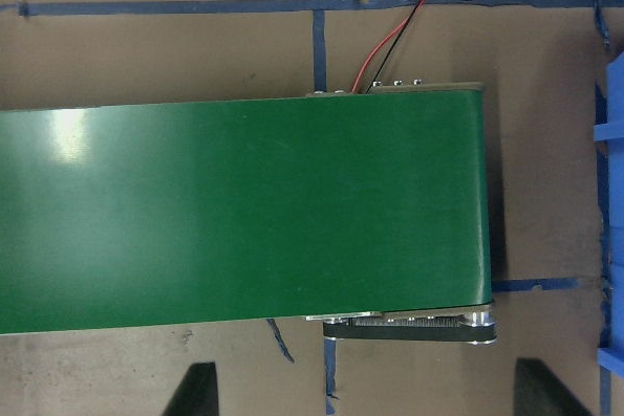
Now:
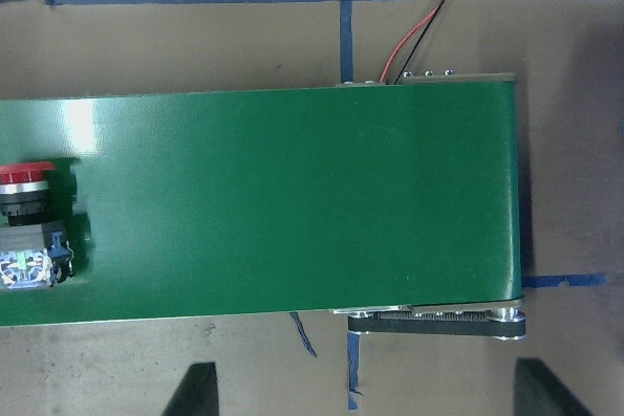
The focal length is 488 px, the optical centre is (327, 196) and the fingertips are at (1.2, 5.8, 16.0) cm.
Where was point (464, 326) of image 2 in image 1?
[436, 331]
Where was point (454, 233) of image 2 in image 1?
[426, 239]
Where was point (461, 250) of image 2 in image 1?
[433, 256]
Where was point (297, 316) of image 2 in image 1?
[274, 323]
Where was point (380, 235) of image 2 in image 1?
[353, 242]
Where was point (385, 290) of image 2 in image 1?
[358, 297]
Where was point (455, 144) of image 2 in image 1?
[425, 151]
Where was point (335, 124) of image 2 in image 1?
[306, 133]
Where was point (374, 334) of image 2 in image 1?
[350, 340]
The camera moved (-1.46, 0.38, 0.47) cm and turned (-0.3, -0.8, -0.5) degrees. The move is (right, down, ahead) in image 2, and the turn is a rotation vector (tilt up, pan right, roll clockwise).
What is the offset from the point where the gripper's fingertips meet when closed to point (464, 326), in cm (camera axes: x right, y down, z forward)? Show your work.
Match in image 1: (436, 331)
Lens distortion: small
With the camera's turn undone = (436, 331) rotated by (0.3, 0.8, 0.5) degrees = (442, 330)
Disparity in x = 442 - 464 = -22 px
Pixels from centre = 442 - 327 = 115 px
Depth = (focal length * move right - pixels from centre * move ahead) / disparity = (488 * (-1.46) - 115 * 0.47) / (-22) = (-712.48 - 54.05) / (-22) = -766.53 / (-22) = 34.8 cm
Right of the camera = (x - centre x) * depth / focal length = (464 - 327) * 34.8 / 488 = 9.8 cm
Down from the camera = (y - centre y) * depth / focal length = (326 - 196) * 34.8 / 488 = 9.3 cm
Offset = (right, down, depth) - fingertips = (9.8, 9.3, 34.8) - (1.2, 5.8, 16.0) = (8.6, 3.5, 18.8) cm
If I closed now, would that point be between the fingertips? no
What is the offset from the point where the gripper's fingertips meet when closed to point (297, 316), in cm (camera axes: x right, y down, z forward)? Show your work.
Match in image 1: (274, 323)
Lens distortion: small
With the camera's turn undone = (274, 323) rotated by (0.3, 0.8, 0.5) degrees = (280, 320)
Disparity in x = 280 - 297 = -17 px
Pixels from centre = 280 - 327 = -47 px
Depth = (focal length * move right - pixels from centre * move ahead) / disparity = (488 * (-1.46) - (-47) * 0.47) / (-17) = (-712.48 - (-22.09)) / (-17) = -690.39 / (-17) = 40.6 cm
Right of the camera = (x - centre x) * depth / focal length = (297 - 327) * 40.6 / 488 = -2.5 cm
Down from the camera = (y - centre y) * depth / focal length = (316 - 196) * 40.6 / 488 = 10.0 cm
Offset = (right, down, depth) - fingertips = (-2.5, 10.0, 40.6) - (1.2, 5.8, 16.0) = (-3.7, 4.2, 24.6) cm
If I closed now, would that point be between the fingertips? no
